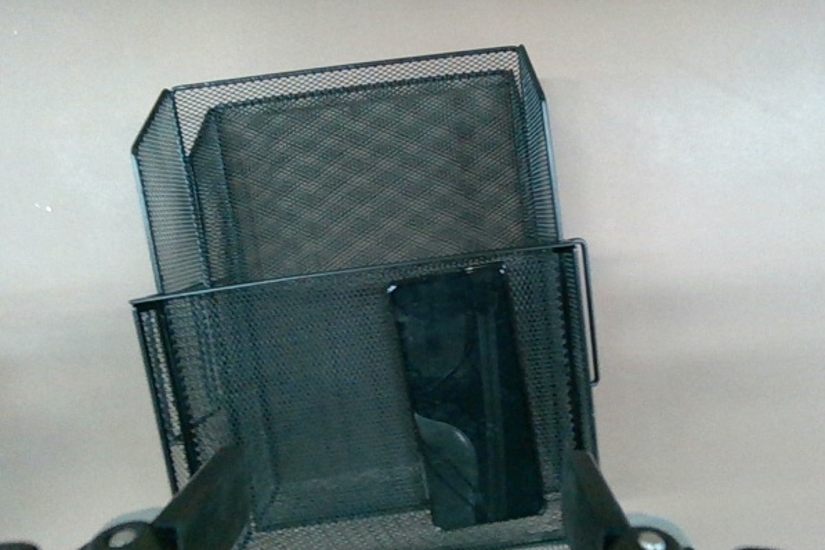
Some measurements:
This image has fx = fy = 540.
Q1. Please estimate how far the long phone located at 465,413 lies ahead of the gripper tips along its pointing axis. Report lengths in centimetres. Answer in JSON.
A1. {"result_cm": 14.6}

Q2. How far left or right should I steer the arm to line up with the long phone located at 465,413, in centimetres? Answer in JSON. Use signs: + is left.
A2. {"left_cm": -2.3}

